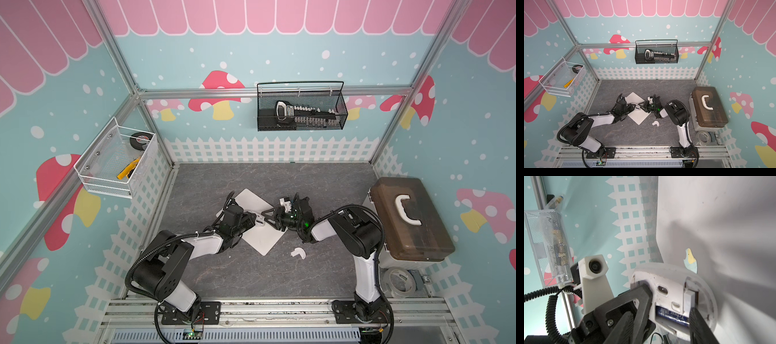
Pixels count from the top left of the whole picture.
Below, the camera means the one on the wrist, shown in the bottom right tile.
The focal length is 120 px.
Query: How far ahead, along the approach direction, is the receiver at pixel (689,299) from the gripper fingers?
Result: 0.5 inches
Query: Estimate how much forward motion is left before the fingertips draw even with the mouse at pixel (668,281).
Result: 1.1 inches
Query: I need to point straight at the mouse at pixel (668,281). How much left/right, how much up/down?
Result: right by 0.3 inches, up by 0.6 inches
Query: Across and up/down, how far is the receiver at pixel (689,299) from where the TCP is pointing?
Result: right by 1.0 inches, up by 0.4 inches
